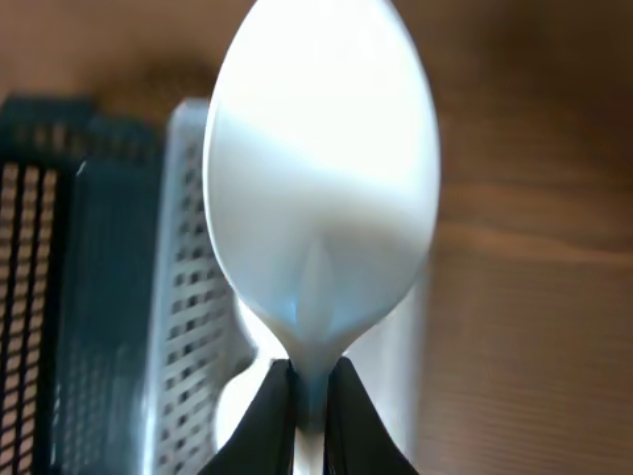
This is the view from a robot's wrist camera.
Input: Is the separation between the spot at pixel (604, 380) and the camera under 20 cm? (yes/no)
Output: No.
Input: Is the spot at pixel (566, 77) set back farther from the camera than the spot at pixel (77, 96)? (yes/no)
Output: No.
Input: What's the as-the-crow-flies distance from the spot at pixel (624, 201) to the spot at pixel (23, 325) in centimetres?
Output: The distance separating the spot at pixel (624, 201) and the spot at pixel (23, 325) is roughly 38.1 cm.
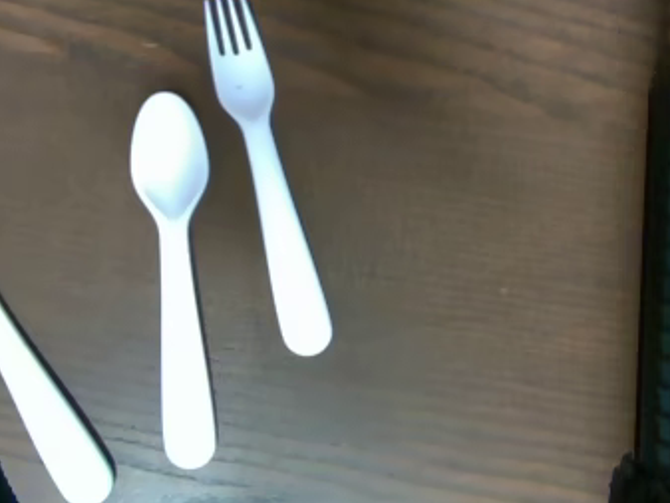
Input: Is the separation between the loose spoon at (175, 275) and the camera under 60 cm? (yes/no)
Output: Yes.
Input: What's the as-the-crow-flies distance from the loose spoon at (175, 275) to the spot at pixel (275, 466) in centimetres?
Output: The distance separating the loose spoon at (175, 275) and the spot at pixel (275, 466) is roughly 9.4 cm.
